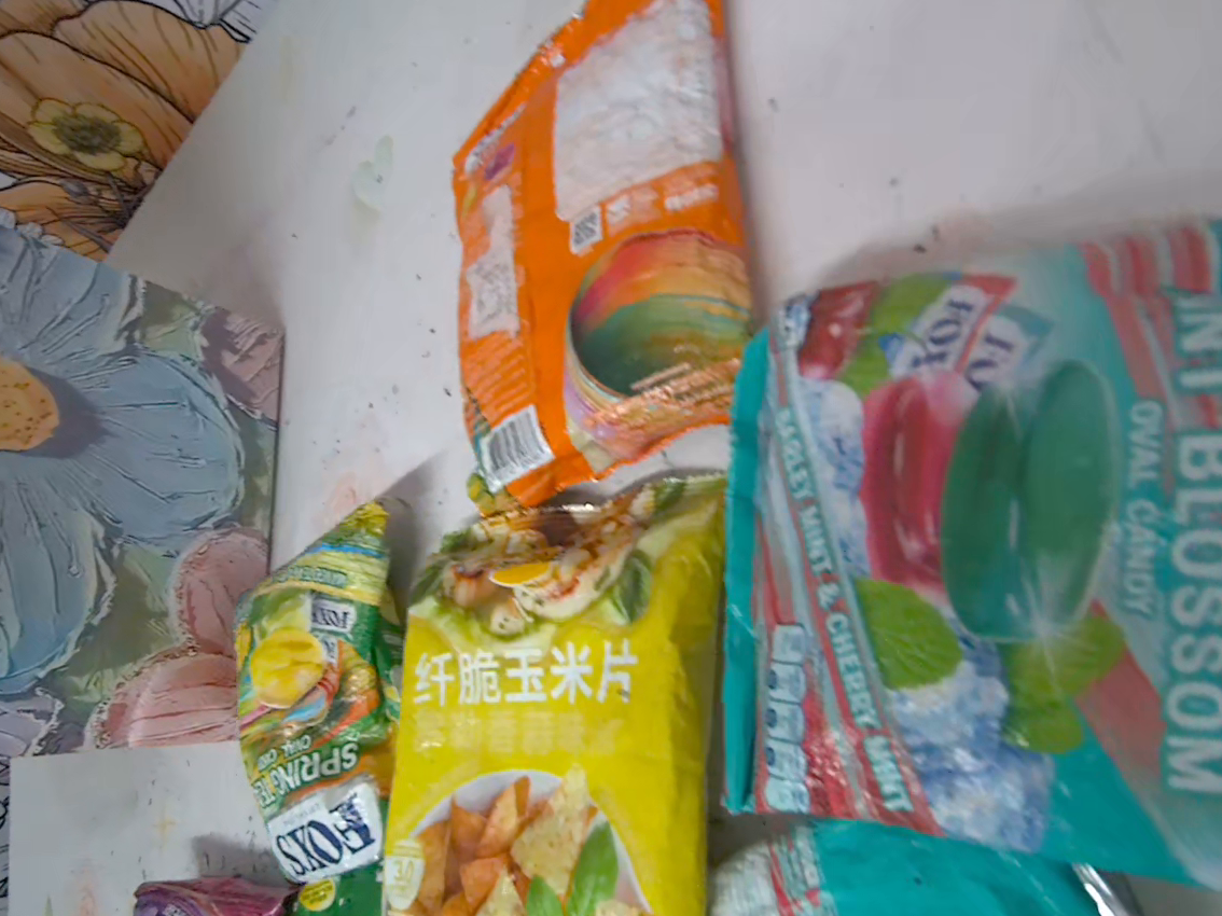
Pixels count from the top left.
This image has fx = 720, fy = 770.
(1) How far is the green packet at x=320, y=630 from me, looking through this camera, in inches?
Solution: about 11.5 in
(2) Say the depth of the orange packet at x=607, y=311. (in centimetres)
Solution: about 21.8 cm
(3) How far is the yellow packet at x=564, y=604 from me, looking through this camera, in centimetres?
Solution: about 21.9 cm
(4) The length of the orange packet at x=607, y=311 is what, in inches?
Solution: about 6.2 in
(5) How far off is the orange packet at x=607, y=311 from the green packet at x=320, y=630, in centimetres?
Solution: about 17.4 cm
